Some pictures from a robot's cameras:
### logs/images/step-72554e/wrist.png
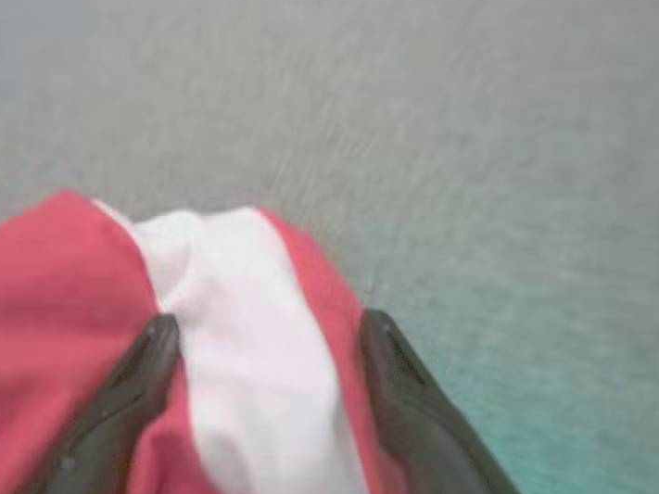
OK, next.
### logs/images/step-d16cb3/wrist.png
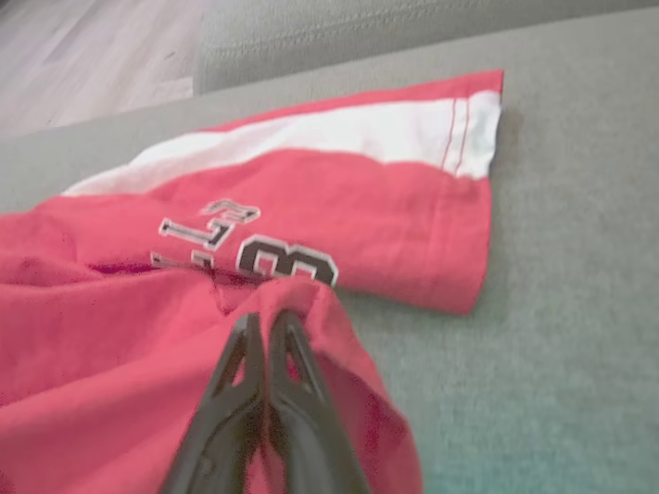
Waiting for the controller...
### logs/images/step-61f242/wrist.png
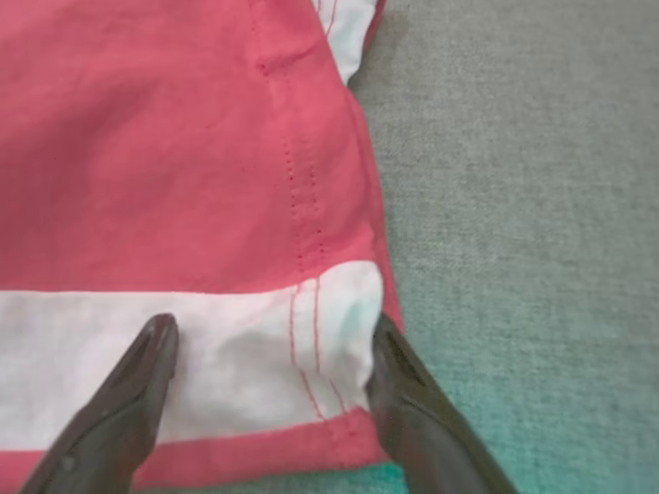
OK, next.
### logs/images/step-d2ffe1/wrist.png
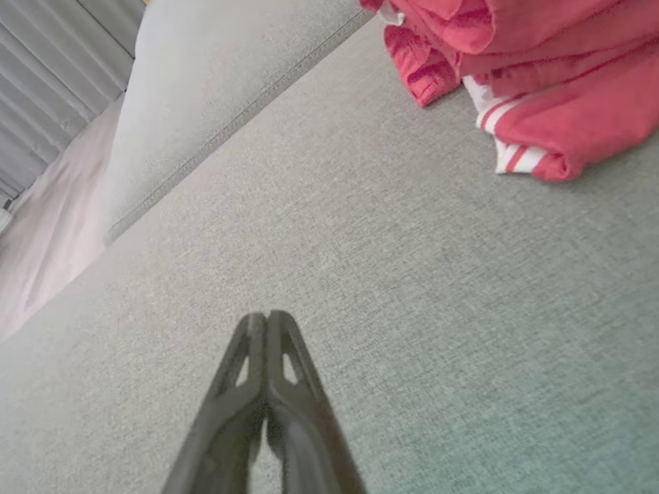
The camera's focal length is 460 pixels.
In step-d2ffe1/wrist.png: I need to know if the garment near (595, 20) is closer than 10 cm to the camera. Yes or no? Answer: no
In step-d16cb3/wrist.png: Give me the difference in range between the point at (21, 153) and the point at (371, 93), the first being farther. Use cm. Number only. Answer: 10
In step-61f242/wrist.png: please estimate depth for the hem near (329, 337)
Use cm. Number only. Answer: 10
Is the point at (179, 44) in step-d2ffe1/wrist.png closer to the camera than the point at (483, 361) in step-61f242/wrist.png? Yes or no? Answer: no
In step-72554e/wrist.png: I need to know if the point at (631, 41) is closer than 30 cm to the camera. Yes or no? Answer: yes
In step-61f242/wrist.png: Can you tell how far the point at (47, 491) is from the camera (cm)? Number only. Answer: 6
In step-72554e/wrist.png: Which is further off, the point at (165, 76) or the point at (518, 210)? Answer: point at (165, 76)
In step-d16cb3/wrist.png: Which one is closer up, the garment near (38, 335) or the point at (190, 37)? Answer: garment near (38, 335)
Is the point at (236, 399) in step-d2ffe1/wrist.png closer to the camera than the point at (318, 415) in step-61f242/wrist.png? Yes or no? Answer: yes
